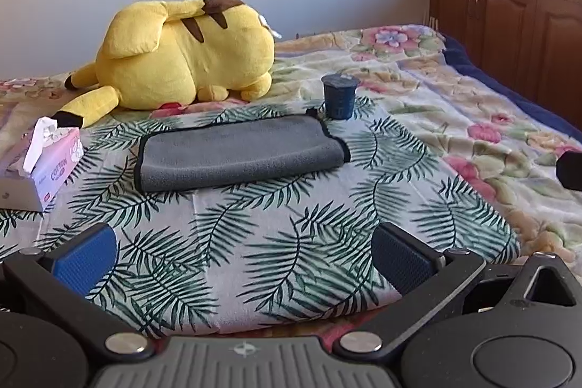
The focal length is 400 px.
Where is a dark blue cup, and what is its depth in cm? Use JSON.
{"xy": [340, 97], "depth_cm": 67.0}
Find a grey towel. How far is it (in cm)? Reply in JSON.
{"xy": [236, 152], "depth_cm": 57.8}
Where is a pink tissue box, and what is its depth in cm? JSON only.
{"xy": [38, 165], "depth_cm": 48.3}
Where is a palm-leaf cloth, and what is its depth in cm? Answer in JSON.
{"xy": [242, 256], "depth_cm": 40.2}
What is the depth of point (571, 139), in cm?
59.2
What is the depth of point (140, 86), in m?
0.78
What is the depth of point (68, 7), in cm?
166.6
